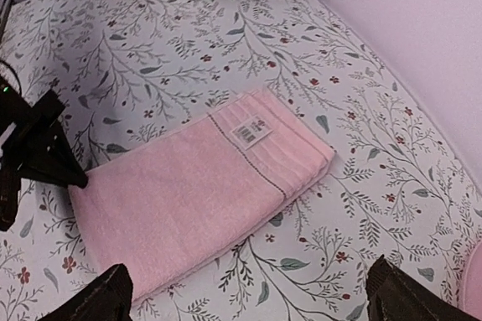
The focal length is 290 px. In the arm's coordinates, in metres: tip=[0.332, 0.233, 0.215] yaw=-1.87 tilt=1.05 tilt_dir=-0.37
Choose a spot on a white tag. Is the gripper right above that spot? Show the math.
White tag: at (255, 128)
Spot straight below the gripper: (225, 299)
Error right in the image ≈ 0.035 m
Error up in the image ≈ 0.209 m
Image right, in the arm's axes = (cos(yaw), sin(yaw)) = (cos(-1.87), sin(-1.87)) = (-0.295, -0.956)
Image up, in the arm's axes = (-sin(yaw), cos(yaw)) = (0.956, -0.295)
Move = error right × image right + error up × image up = 0.035 × (-0.295, -0.956) + 0.209 × (0.956, -0.295) = (0.189, -0.095) m
Goal = tip + move = (0.332, 0.233) + (0.189, -0.095) = (0.521, 0.138) m
Distance to move = √(0.189² + (-0.095)²) = 0.212 m
Lined up (within 0.02 m)? 0.212 ≥ 0.02, so no
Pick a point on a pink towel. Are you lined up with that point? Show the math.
Pink towel: at (165, 208)
Spot straight below the gripper: (225, 299)
Error right in the image ≈ -0.066 m
Error up in the image ≈ 0.092 m
Image right, in the arm's axes = (cos(yaw), sin(yaw)) = (cos(-1.87), sin(-1.87)) = (-0.295, -0.956)
Image up, in the arm's axes = (-sin(yaw), cos(yaw)) = (0.956, -0.295)
Move = error right × image right + error up × image up = -0.066 × (-0.295, -0.956) + 0.092 × (0.956, -0.295) = (0.107, 0.036) m
Goal = tip + move = (0.332, 0.233) + (0.107, 0.036) = (0.439, 0.269) m
Distance to move = √(0.107² + 0.036²) = 0.113 m
Lined up (within 0.02 m)? 0.113 ≥ 0.02, so no
